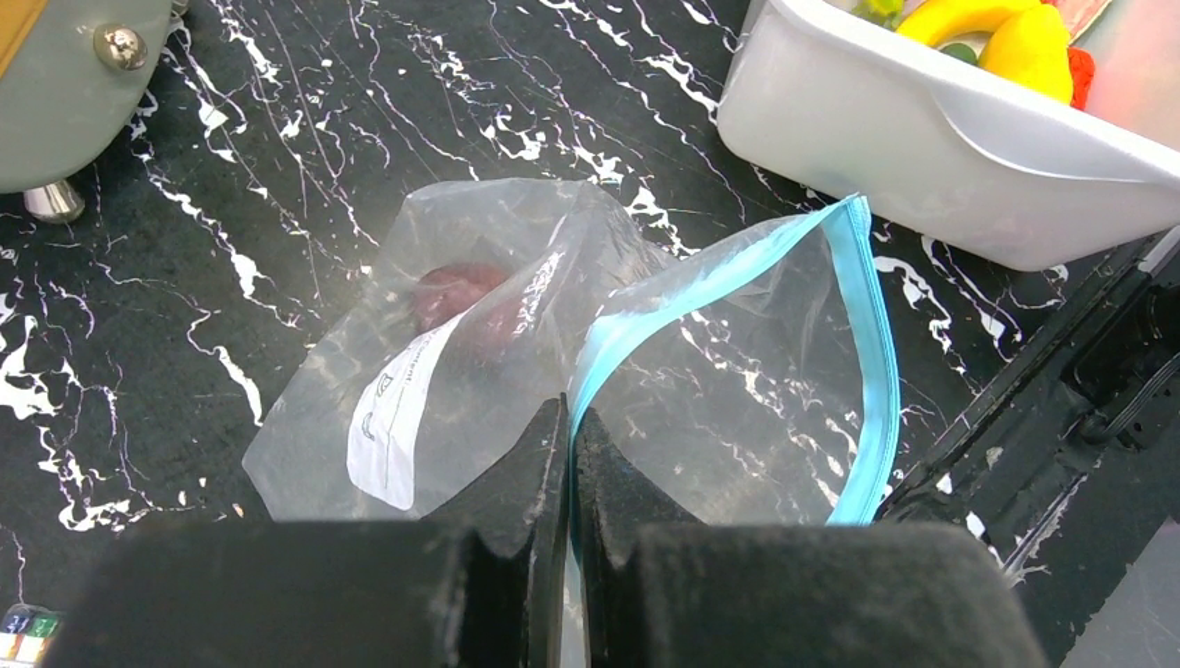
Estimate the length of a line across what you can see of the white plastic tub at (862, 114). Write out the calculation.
Actual size ~ 25.1 cm
Opposite edges: (735, 60), (1151, 233)
Size in the image = sqrt((1151 - 735)**2 + (233 - 60)**2) = 451 px
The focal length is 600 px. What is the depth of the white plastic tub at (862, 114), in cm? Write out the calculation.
Distance from the camera = focal length * actual size / size in the image = 600 * 25.1 / 451 = 33.4 cm
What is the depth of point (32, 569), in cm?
28.7
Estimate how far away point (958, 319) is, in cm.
41.0
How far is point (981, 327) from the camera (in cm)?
41.1
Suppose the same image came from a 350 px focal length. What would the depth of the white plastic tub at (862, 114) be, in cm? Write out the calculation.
Distance from the camera = focal length * actual size / size in the image = 350 * 25.1 / 451 = 19.5 cm
